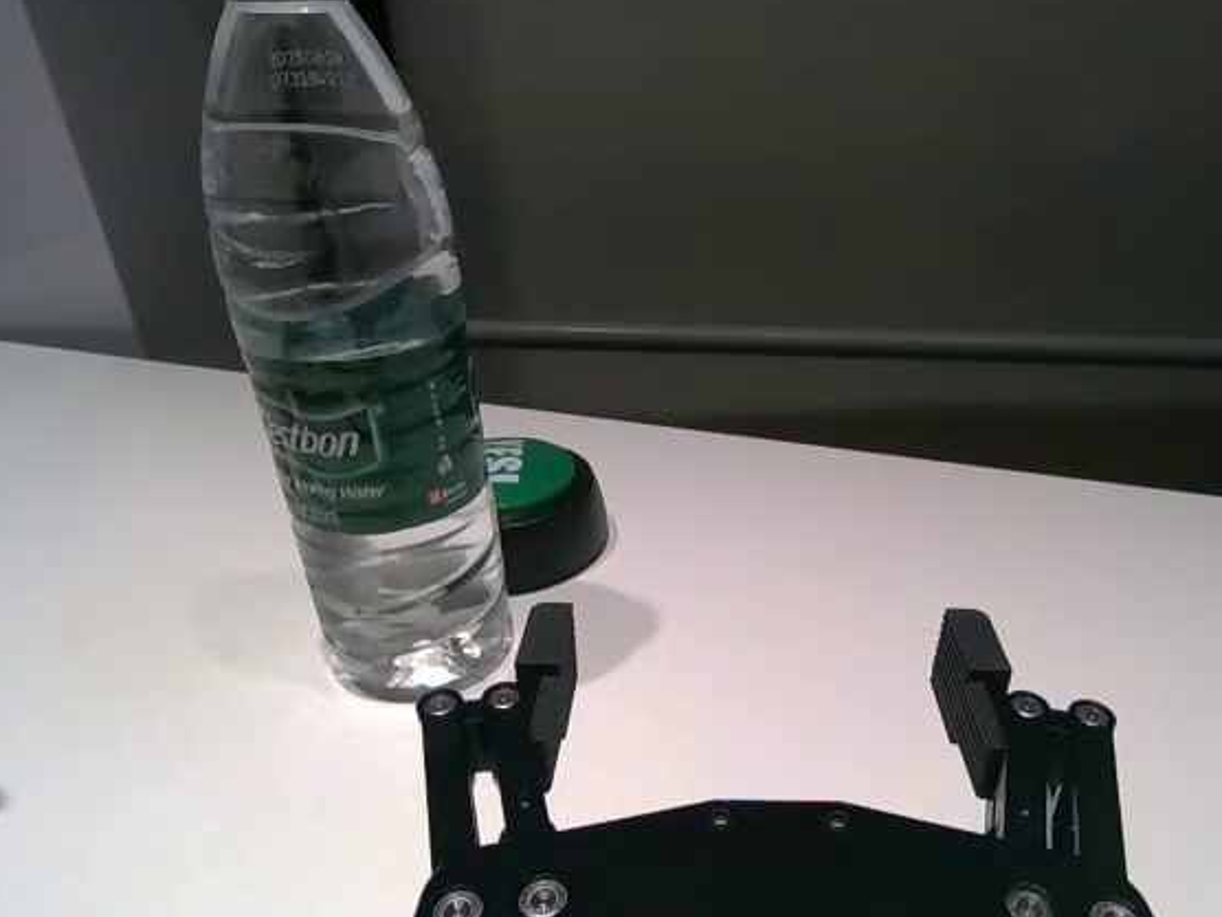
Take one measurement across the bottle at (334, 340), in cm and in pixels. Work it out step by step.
Real span: about 5.7 cm
Endpoints: (245, 356), (465, 317)
Span in pixels = sqrt((465 - 245)^2 + (356 - 317)^2) = 223 px
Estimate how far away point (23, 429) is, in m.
0.462
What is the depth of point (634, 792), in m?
0.250
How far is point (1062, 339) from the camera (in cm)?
68.0
